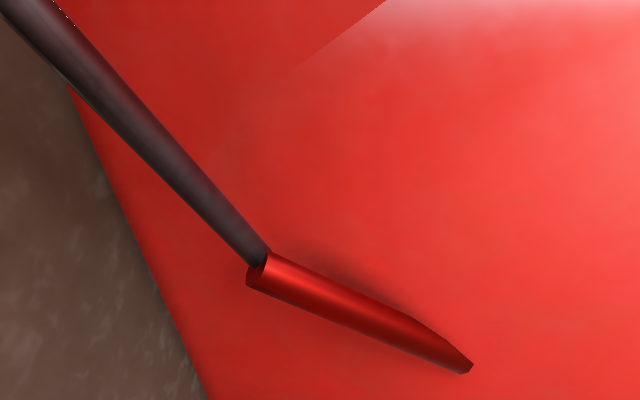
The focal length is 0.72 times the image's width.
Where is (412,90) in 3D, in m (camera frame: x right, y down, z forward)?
(0.107, -0.127, 0.538)

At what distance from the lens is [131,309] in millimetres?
782

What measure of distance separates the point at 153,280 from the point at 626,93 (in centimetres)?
76.6

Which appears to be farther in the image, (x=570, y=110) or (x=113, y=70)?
(x=570, y=110)

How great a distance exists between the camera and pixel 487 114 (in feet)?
1.76

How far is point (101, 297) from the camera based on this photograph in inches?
27.92

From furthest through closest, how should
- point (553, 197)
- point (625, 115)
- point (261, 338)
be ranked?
1. point (261, 338)
2. point (553, 197)
3. point (625, 115)

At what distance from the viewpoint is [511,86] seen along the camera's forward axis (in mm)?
513

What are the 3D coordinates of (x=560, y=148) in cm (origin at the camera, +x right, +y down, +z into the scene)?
(28.3, -6.0, 54.4)

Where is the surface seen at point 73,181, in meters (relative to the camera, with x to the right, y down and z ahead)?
(-0.345, -0.026, 0.648)

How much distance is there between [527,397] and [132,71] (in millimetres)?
841

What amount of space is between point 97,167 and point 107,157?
2.2 centimetres

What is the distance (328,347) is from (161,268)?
0.34 metres

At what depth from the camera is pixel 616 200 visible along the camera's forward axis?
0.57m

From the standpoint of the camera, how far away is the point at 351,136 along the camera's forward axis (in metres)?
0.59

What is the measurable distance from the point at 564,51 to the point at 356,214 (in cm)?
32.3

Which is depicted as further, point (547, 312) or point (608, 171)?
point (547, 312)

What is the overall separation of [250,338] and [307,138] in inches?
18.48

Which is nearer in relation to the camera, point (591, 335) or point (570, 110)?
point (570, 110)

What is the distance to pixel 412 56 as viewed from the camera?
0.52 metres

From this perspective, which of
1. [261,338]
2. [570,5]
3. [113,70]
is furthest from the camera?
[261,338]

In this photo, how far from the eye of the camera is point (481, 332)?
75.8 centimetres

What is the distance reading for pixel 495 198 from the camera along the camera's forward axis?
1.975 feet
